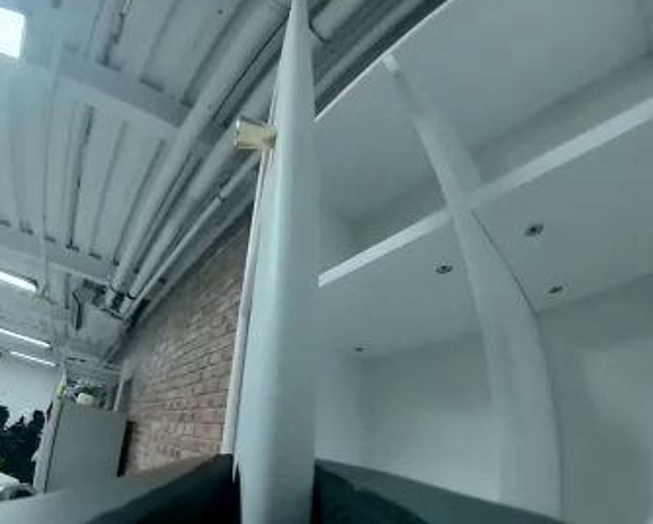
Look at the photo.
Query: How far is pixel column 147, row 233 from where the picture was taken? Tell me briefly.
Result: Looking through the camera, pixel column 147, row 233 is about 5.5 feet away.
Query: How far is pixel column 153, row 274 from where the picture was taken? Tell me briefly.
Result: Looking through the camera, pixel column 153, row 274 is about 6.0 feet away.
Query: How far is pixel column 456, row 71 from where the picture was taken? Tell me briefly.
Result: Looking through the camera, pixel column 456, row 71 is about 1.3 feet away.
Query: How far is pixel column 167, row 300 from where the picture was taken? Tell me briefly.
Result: Looking through the camera, pixel column 167, row 300 is about 6.6 feet away.
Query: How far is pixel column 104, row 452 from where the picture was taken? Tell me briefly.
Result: Looking through the camera, pixel column 104, row 452 is about 4.4 feet away.
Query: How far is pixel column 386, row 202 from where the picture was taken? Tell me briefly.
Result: Looking through the camera, pixel column 386, row 202 is about 2.0 feet away.
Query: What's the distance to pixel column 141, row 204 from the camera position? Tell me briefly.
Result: Along the camera's viewing axis, pixel column 141, row 204 is 6.1 feet out.
